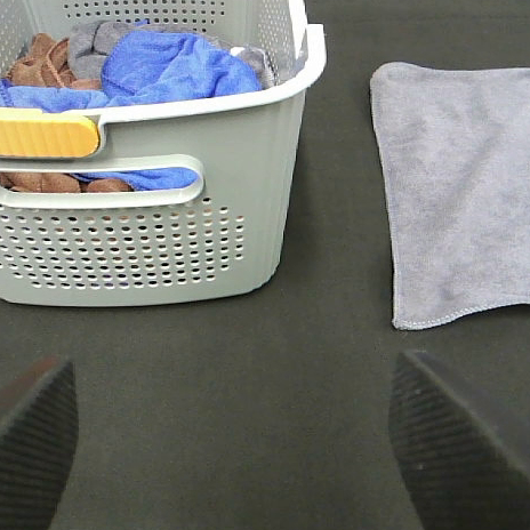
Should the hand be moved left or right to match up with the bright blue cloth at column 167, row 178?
left
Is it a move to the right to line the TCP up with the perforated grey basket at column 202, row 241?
no
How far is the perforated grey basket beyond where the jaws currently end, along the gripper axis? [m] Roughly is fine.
0.24
